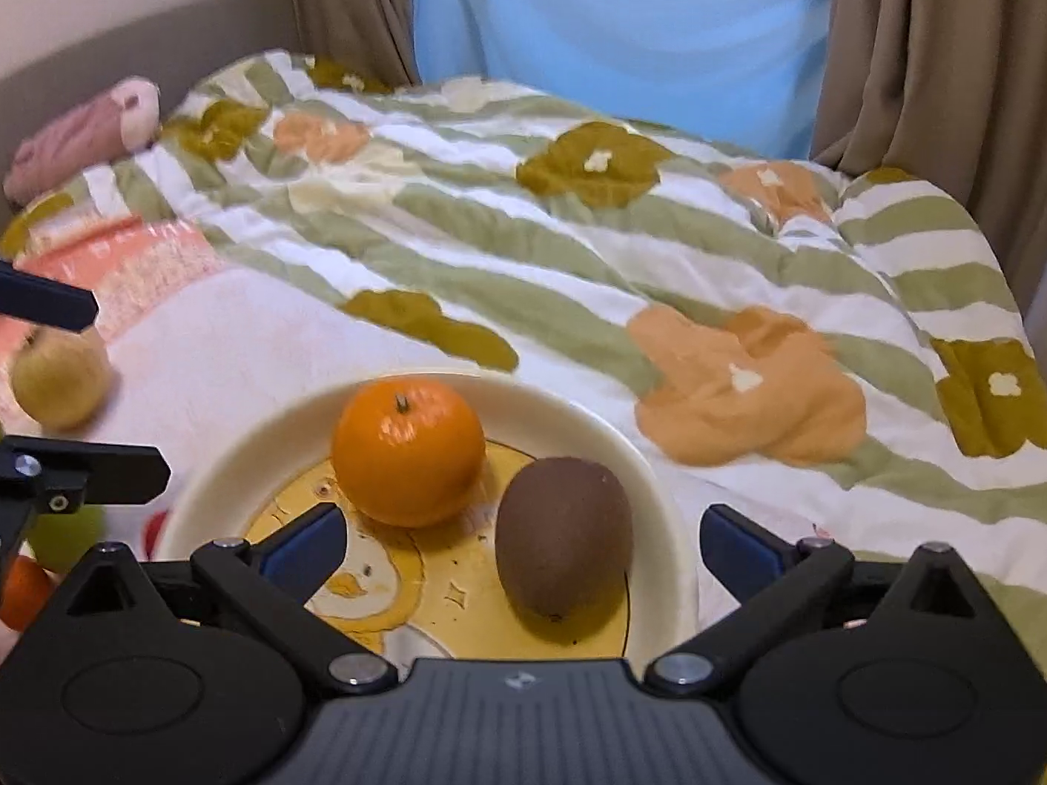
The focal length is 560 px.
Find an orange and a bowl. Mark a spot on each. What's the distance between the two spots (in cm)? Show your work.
Orange: at (408, 441), depth ≈ 19.7 cm
Bowl: at (228, 495), depth ≈ 21.0 cm
Difference in the image plane ≈ 8.8 cm
Depth difference = 21.0 - 19.7 = 1.3 cm
Distance = sqrt(difference in the image plane^2 + depth difference^2) = sqrt(8.8^2 + 1.3^2) = 8.9 cm
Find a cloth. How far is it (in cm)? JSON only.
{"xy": [693, 27], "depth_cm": 107.7}
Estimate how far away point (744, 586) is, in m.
0.10
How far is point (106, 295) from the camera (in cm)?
36.8
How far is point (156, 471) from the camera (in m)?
0.13
